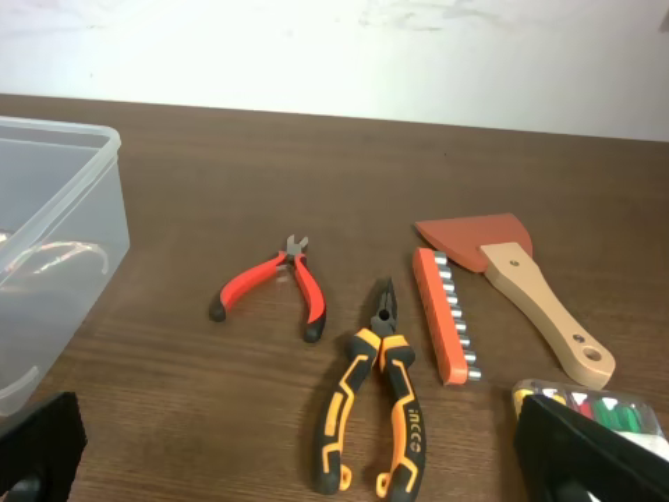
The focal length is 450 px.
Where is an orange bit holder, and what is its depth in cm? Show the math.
Location: (449, 318)
Opposite edges: (426, 320), (460, 311)
Size in the image = √((460 − 426)² + (320 − 311)²) = 35 px
Physical size ≈ 2.4 cm
Depth = focal length × physical size ÷ size in the image = 450 × 2.4 ÷ 35 = 30.9 cm
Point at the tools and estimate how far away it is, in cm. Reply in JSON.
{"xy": [333, 453], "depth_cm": 22.4}
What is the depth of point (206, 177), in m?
0.471
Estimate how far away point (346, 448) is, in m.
0.247
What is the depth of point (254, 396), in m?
0.270
